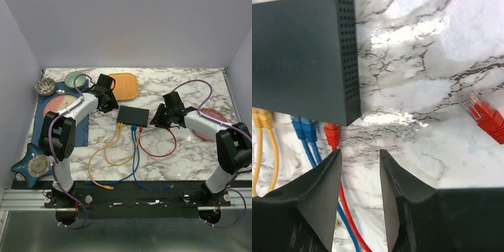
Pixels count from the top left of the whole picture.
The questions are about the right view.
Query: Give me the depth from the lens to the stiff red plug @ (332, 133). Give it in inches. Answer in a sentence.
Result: Looking through the camera, the stiff red plug @ (332, 133) is about 8.2 inches away.
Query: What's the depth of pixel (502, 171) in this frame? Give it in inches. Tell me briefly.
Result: By my estimate, pixel (502, 171) is 6.3 inches from the camera.
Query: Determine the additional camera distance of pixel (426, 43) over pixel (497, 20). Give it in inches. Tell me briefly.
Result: The range offset of pixel (426, 43) beyond pixel (497, 20) is 0.8 inches.
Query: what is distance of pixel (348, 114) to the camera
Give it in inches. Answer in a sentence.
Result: The estimated depth of pixel (348, 114) from the camera is 6.9 inches.
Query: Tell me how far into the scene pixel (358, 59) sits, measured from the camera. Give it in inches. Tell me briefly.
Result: Along the camera's viewing axis, pixel (358, 59) is 6.9 inches out.
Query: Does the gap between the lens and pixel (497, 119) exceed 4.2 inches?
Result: Yes.
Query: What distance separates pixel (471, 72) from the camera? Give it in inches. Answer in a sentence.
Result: From where the picture was taken, pixel (471, 72) is about 5.6 inches away.
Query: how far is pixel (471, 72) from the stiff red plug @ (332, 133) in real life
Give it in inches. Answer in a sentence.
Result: distance from the stiff red plug @ (332, 133) to pixel (471, 72) is roughly 5.3 inches
